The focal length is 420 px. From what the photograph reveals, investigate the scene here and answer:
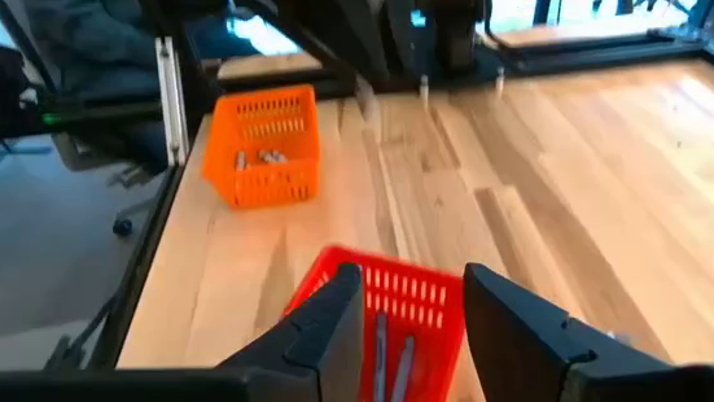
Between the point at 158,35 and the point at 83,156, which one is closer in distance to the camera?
the point at 158,35

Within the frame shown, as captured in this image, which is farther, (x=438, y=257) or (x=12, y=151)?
(x=12, y=151)

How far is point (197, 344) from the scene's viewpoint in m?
0.331

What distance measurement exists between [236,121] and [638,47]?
59.4 centimetres

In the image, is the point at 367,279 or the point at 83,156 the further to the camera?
the point at 83,156

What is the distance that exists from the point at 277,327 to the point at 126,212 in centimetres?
187.0

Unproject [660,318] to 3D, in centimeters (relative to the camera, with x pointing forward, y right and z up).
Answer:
(30.4, 23.2, -9.0)

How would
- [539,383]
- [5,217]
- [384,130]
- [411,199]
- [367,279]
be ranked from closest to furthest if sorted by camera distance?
[539,383], [367,279], [411,199], [384,130], [5,217]

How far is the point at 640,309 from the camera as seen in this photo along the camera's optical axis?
31.1cm

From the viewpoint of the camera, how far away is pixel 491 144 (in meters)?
0.488

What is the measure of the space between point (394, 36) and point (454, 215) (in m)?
0.276

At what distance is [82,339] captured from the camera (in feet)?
1.064

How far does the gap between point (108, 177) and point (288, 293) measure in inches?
44.65

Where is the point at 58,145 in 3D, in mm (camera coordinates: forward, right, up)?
(1219, -836, 154)

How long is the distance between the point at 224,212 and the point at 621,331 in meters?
0.375

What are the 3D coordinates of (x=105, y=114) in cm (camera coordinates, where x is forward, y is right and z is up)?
(58.9, -34.1, 11.7)

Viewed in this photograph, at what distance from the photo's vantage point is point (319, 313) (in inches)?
2.95

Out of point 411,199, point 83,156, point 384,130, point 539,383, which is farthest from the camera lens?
point 83,156

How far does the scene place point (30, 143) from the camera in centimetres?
222.1

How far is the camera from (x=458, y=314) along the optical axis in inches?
11.29

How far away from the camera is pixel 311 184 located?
428mm

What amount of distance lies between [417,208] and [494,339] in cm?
34.1

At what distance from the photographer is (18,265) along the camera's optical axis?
1.565 metres
